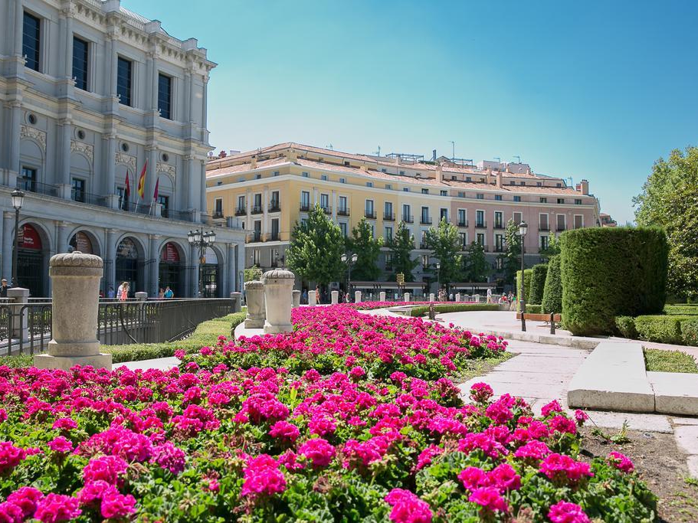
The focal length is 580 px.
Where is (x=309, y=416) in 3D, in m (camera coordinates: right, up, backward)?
(-0.28, -1.10, -4.07)

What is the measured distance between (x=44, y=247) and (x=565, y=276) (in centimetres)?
2733

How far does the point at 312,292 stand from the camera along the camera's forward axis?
37592 millimetres

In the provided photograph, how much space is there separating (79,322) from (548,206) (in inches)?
2887

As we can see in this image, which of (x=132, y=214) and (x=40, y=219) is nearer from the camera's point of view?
(x=40, y=219)

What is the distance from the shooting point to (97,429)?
155 inches

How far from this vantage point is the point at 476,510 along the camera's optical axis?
2.52 meters

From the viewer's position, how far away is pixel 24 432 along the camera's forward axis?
3.75m

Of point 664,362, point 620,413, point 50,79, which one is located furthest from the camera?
point 50,79

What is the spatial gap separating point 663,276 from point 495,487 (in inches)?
542

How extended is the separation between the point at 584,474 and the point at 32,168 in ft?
122

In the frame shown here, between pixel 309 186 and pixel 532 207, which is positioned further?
pixel 532 207

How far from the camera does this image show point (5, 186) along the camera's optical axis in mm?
28070

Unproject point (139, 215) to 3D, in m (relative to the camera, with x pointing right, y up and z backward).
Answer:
(-13.43, 2.95, -36.73)

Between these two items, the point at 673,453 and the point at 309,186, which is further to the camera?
the point at 309,186

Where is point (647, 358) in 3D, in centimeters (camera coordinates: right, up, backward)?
(447, -146, -870)

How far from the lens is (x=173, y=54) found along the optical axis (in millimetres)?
43892

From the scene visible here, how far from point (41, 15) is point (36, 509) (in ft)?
129

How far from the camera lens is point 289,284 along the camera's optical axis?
484 inches

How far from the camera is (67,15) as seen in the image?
35.3 m

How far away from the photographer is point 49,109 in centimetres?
3426

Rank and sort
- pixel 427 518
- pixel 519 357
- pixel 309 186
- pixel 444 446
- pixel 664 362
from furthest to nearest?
pixel 309 186 > pixel 519 357 > pixel 664 362 > pixel 444 446 > pixel 427 518

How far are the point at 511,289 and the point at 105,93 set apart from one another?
50.1m
